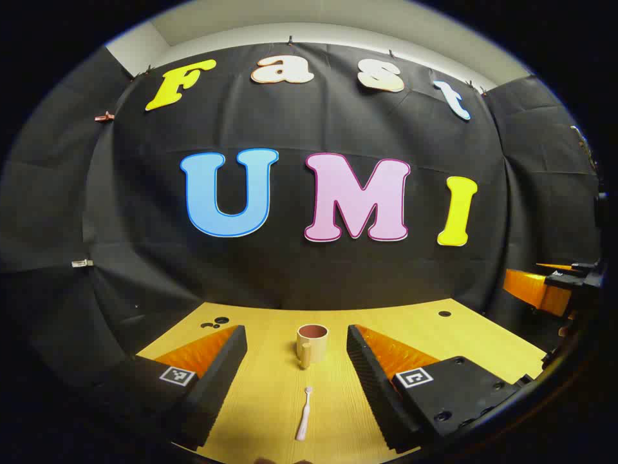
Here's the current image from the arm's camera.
How far back from the tan cup at [312, 345] is point [286, 133] along the optical axis? Report lengths in centimeters. Digits only.
Answer: 18.2
Tell me the distance from the viewpoint to point [421, 372]. Report lengths in centimeters. Digits only.
Answer: 6.5
Please report the distance between the lens and point [260, 146]. Report lengths in centimeters. Digits only.
Answer: 59.6
From this vantage point, how far off is point [471, 206]? Report lengths in centimeters. Digits only.
Answer: 64.9
What is the true 3D distance from point [314, 82] to the tan cup at [312, 345]? Report lengths in centimeters. Digits only.
Answer: 94.5
how about point [257, 351], is it farther than 90cm from the camera
Answer: no
What is the distance between the camera and point [195, 165]? Report lengths in centimeters. Digits only.
Answer: 57.6
Work out how far point [314, 82] is from the camera's viewpoint. Report lengths in centimeters. Digits only.
Answer: 57.8
